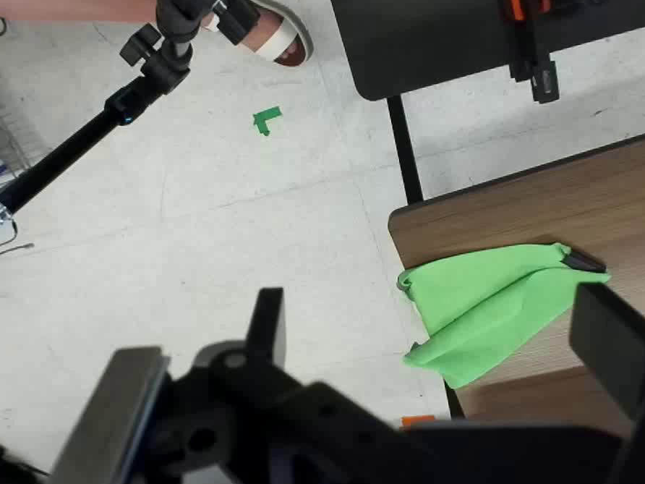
the green cloth at 492,296 range from camera = 2 ft.
far object point 177,352 vs point 518,473 = Point 177,352.
Distance (point 243,245, the green cloth at 492,296) = 4 ft.
true distance point 590,64 to point 318,228 = 3 ft.
closer to camera (point 374,402 vs point 243,245) = Point 243,245.
point 318,228 distance from lens = 5 ft.
